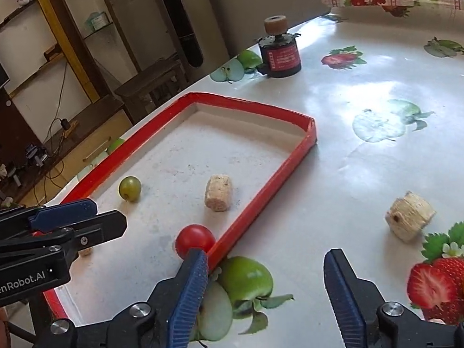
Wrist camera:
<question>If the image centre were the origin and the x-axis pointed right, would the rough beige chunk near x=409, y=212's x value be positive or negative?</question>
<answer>positive</answer>
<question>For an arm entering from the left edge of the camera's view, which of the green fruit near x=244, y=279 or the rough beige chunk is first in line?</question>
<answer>the green fruit</answer>
